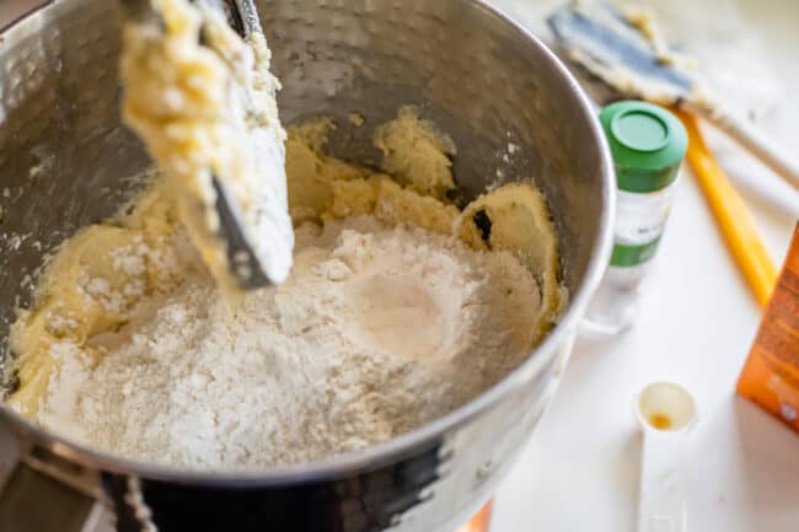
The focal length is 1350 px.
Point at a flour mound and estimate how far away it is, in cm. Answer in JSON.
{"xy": [301, 353], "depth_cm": 51.0}
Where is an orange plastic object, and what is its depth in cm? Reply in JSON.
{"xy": [730, 214], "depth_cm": 62.7}
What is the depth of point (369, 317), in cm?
53.0
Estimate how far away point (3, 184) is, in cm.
52.0
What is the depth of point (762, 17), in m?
0.74
